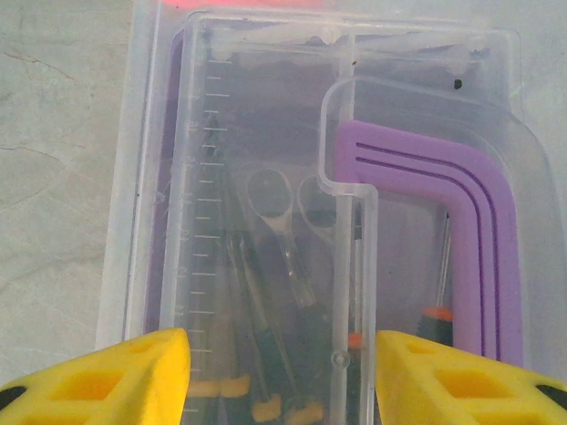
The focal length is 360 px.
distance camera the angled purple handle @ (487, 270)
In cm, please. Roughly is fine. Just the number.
21

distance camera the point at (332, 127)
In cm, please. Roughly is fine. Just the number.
22

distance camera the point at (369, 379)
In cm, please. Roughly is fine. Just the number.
21

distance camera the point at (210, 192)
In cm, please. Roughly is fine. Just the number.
21

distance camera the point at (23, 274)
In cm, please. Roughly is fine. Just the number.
21

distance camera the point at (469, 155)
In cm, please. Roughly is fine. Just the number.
22

